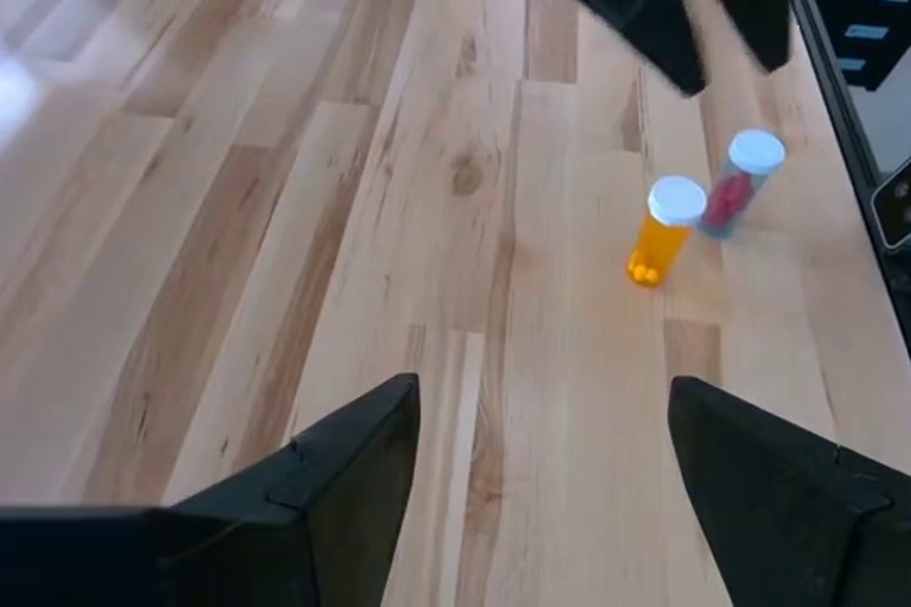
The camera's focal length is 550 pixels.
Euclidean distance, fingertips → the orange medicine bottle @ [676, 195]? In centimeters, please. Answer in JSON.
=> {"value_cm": 18.3}
